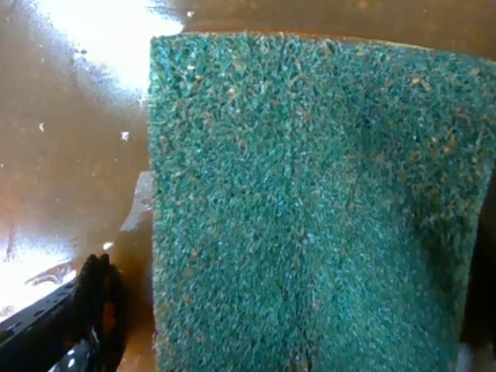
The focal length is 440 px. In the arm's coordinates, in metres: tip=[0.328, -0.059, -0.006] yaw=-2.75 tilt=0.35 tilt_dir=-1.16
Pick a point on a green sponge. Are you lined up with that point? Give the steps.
Green sponge: at (319, 199)
Where the gripper would land: (303, 287)
Gap right in the picture ~ 0.002 m
Gap up in the picture ~ 0.024 m
Picture right, in the arm's axes = (cos(yaw), sin(yaw)) = (cos(-2.75), sin(-2.75)) = (-0.924, -0.382)
Picture up, in the arm's axes = (-sin(yaw), cos(yaw)) = (0.382, -0.924)
Move = gap right * picture right + gap up * picture up = 0.002 * (-0.924, -0.382) + 0.024 * (0.382, -0.924) = (0.007, -0.023) m
Target = tip + move = (0.328, -0.059) + (0.007, -0.023) = (0.335, -0.082) m
Distance to move = sqrt(0.007**2 + (-0.023)**2) = 0.024 m
Lined up (within 0.02 m)? 0.024 >= 0.02, so no
